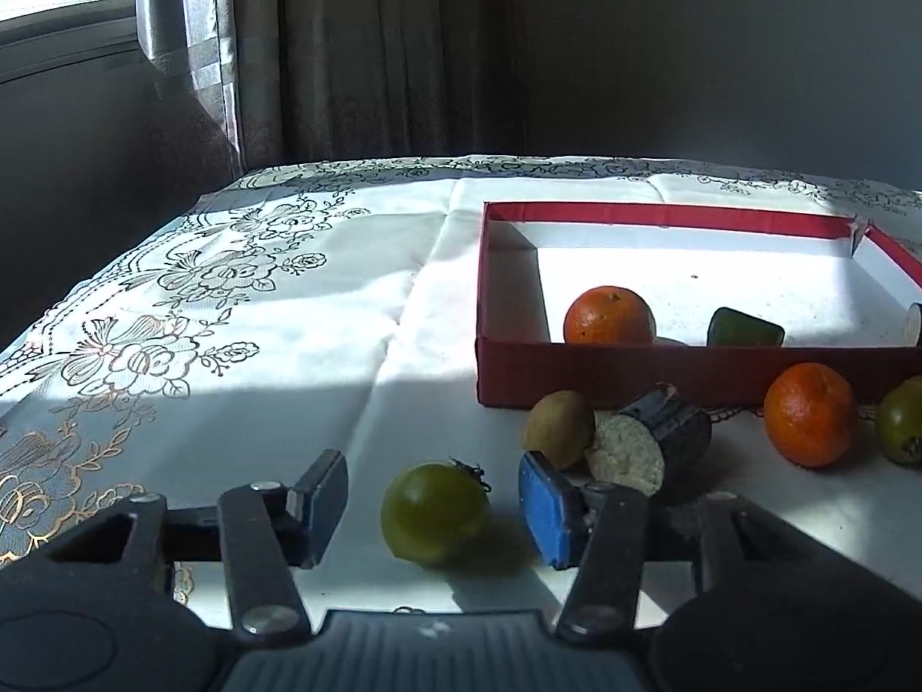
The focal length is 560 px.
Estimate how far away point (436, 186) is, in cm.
53.3
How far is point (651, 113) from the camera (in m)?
1.198
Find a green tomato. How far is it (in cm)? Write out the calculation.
Pixel: (434, 505)
Edges: (381, 514), (487, 514)
Span in pixels = 487 - 381 = 106 px
True span ≈ 3.3 cm
Depth = focal length × true span / span in pixels = 560 × 3.3 / 106 = 17.4 cm
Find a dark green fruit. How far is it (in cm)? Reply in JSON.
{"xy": [900, 438], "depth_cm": 16.9}
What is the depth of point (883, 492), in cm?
16.6
